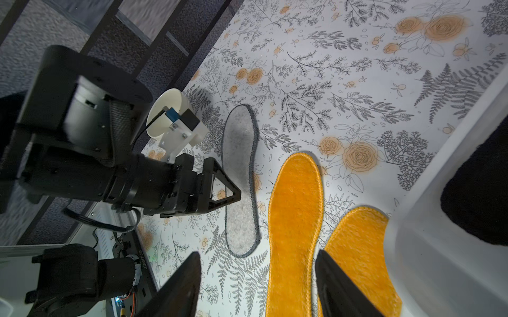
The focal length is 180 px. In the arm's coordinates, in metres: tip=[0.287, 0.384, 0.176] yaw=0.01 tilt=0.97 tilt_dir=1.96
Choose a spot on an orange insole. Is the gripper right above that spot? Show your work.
Orange insole: pixel (295, 214)
Spot straight below the gripper: (316, 250)
Gap right in the picture ~ -0.022 m
Gap up in the picture ~ 0.042 m
Picture right, in the arm's axes = (cos(yaw), sin(yaw)) = (cos(0.01), sin(0.01)) = (1.000, 0.010)
Picture up, in the arm's axes = (-sin(yaw), cos(yaw)) = (-0.010, 1.000)
Move = gap right * picture right + gap up * picture up = -0.022 * (1.000, 0.010) + 0.042 * (-0.010, 1.000) = (-0.022, 0.042) m
New position = tip + move = (0.287, 0.384) + (-0.022, 0.042) = (0.265, 0.426) m
Distance to move = sqrt((-0.022)**2 + 0.042**2) = 0.047 m
Lined up (within 0.02 m)? 0.047 >= 0.02, so no
